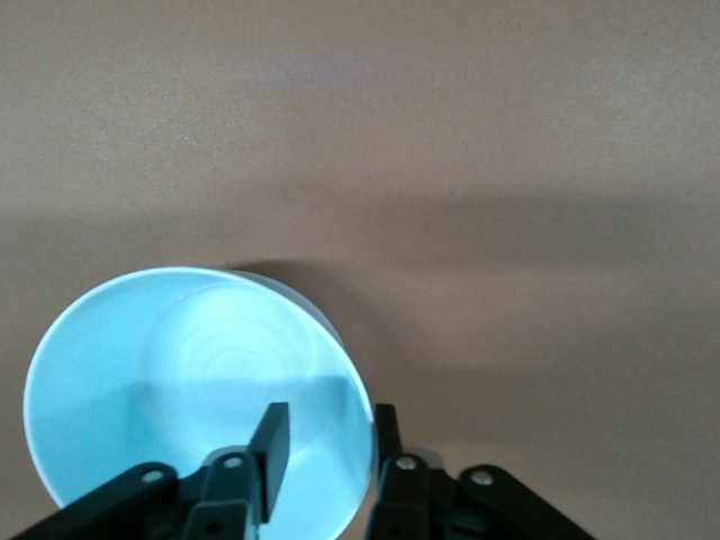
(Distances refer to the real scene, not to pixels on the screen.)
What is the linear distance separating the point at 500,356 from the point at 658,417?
76 millimetres

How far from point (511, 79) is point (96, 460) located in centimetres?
21.2

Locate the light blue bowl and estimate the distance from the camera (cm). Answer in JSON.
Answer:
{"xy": [191, 371], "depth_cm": 18.1}

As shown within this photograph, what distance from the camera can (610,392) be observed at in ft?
0.607

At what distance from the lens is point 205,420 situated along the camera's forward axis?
18.6cm

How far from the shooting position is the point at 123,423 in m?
0.176

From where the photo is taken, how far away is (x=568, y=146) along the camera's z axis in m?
0.164

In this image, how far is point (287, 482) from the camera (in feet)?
0.595

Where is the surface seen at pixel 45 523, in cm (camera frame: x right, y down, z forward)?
(-6.9, 5.5, 9.4)

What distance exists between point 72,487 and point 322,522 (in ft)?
0.299

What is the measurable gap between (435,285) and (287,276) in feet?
0.200

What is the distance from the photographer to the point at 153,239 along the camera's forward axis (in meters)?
0.178

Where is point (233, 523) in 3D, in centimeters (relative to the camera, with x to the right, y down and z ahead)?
(-2.6, 5.1, 8.8)

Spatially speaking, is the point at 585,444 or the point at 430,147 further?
the point at 585,444

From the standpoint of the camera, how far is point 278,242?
0.578 ft

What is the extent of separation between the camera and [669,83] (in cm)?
15.8

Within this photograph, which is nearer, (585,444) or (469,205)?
(469,205)
